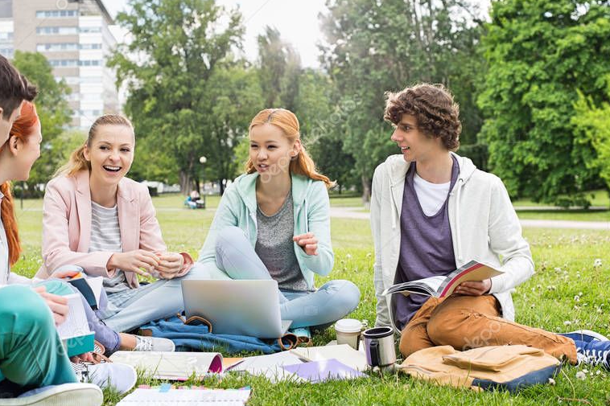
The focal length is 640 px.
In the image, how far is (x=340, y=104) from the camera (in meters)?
31.0

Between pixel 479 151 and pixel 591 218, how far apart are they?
9283mm

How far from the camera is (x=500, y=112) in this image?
2378 cm

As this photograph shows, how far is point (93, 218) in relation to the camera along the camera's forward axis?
3.95 m

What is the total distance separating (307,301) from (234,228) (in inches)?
23.6

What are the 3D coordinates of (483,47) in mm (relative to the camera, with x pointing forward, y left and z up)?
(26555, -7283, 6401)

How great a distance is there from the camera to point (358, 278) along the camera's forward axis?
6.24 meters

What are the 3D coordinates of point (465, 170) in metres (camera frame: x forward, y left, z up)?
(3.57, -0.88, 0.18)

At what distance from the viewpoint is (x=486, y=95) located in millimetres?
23842

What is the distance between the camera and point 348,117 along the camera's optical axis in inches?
1147

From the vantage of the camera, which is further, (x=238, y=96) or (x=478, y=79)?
(x=238, y=96)

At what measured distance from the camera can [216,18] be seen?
3732cm

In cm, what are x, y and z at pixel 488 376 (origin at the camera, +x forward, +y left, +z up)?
(278, -77, -73)

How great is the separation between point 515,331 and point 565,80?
21500 millimetres

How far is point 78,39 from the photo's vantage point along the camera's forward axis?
2926 inches

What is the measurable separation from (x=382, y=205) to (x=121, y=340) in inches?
63.7

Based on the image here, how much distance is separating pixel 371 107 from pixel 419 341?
84.8ft

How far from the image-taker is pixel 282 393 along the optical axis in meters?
2.66

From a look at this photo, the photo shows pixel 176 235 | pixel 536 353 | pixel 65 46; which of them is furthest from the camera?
pixel 65 46

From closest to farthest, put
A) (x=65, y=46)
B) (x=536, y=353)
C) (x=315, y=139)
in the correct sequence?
1. (x=536, y=353)
2. (x=315, y=139)
3. (x=65, y=46)

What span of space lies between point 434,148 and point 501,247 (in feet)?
2.11

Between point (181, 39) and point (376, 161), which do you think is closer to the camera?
point (376, 161)

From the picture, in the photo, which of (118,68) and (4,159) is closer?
(4,159)
